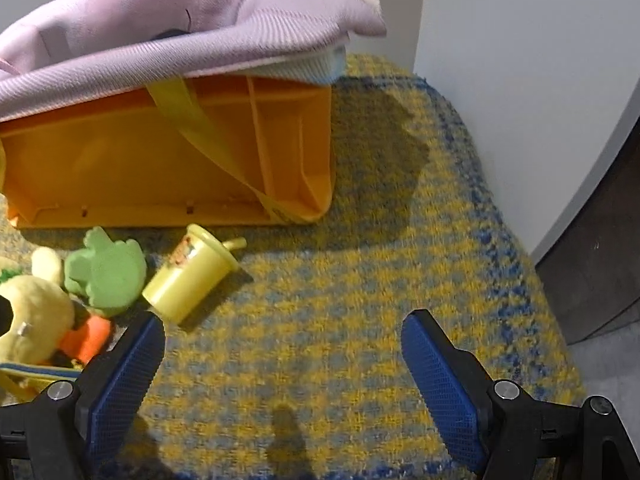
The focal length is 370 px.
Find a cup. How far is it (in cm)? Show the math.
Pixel: (191, 280)
Edges: (169, 255), (215, 288)
Size in pixels = sqrt((215 - 169)^2 + (288 - 255)^2) = 57 px
True size ≈ 3.4 cm
Distance from the camera = focal length * true size / size in pixels = 370 * 3.4 / 57 = 22.1 cm
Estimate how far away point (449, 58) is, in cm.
34.6
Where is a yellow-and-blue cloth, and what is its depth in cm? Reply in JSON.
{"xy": [366, 262], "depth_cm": 23.2}
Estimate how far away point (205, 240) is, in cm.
21.0
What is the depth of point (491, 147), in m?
0.281
